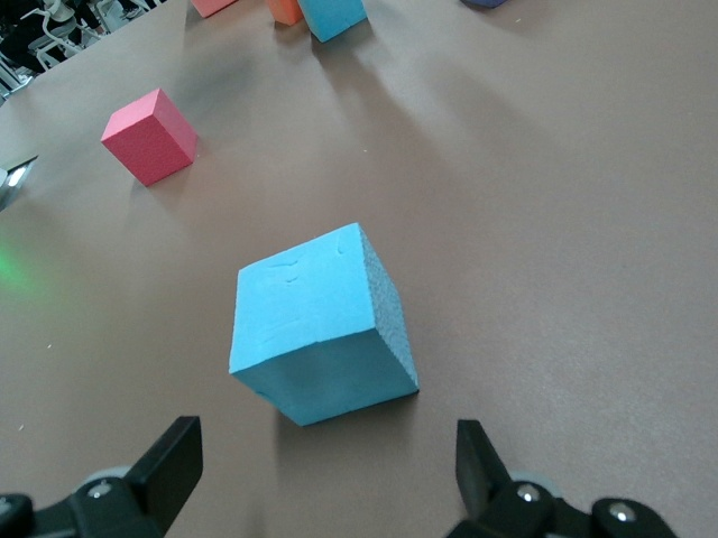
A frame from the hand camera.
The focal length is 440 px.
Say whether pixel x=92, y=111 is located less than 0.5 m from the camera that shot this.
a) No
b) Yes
a

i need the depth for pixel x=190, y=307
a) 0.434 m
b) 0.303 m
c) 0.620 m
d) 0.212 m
b

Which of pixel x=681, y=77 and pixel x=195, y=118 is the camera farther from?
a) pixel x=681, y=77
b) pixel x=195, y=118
b

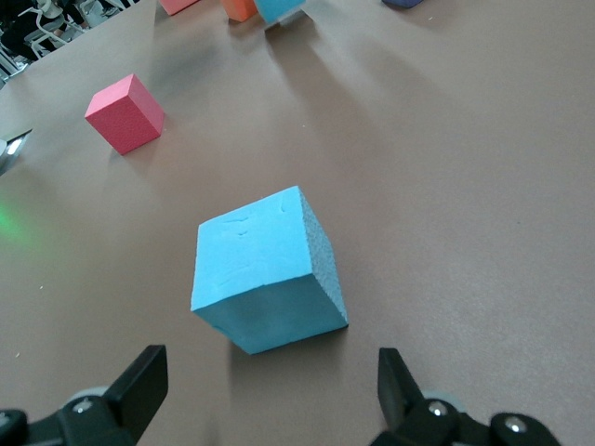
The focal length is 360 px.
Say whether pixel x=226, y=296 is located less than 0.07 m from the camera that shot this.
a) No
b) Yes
a

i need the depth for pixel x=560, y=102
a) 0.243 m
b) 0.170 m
a

